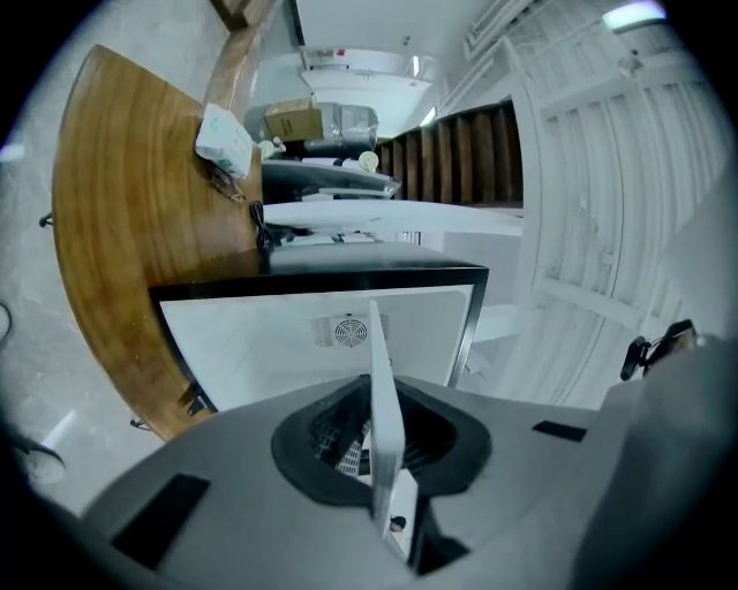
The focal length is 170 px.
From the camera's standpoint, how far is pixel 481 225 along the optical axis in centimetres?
134.3

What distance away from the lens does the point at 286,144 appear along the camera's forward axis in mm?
1406

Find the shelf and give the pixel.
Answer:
(382,405)

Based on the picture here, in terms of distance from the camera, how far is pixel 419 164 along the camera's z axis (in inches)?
86.21

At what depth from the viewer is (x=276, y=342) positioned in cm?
43.3

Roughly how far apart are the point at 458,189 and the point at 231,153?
94.12 inches

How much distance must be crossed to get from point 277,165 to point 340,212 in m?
0.521

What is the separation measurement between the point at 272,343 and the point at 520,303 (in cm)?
204.3

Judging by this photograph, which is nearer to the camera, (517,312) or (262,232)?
(262,232)

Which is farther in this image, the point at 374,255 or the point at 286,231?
the point at 286,231

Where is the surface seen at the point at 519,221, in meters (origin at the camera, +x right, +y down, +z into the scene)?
(1.422, -0.688, 1.308)

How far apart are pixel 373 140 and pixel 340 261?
228.8 cm

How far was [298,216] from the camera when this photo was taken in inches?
43.70

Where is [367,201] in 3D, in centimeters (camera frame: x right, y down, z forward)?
(-2.6, -64.1, 112.7)

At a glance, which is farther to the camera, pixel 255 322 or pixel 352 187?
pixel 352 187

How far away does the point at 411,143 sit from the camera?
6.905 feet

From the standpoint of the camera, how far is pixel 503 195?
1.525 meters

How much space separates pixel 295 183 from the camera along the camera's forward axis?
1234 mm
